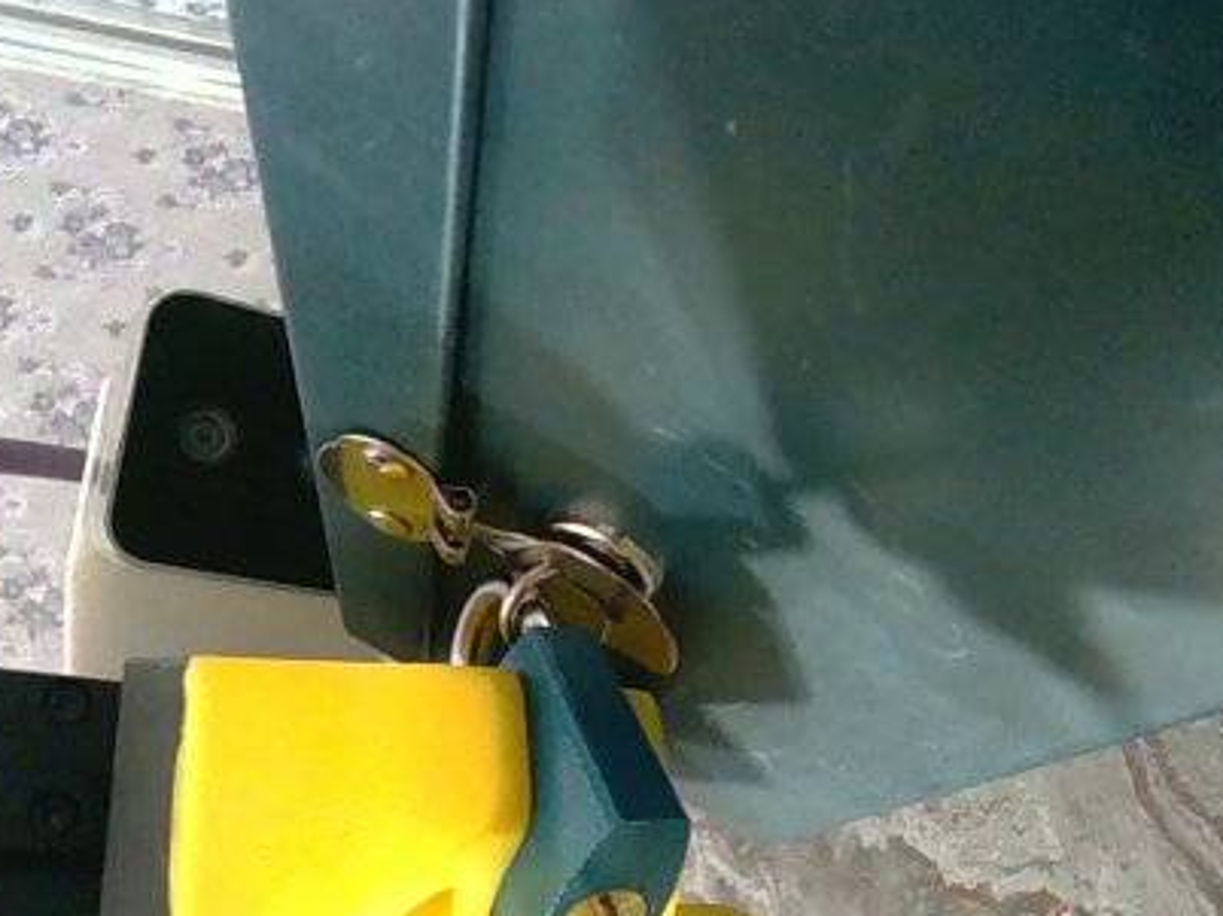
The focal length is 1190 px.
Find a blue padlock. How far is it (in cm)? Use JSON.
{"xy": [606, 838], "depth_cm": 9.0}
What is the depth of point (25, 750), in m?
0.141
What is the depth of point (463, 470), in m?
0.115
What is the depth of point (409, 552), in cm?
13.4
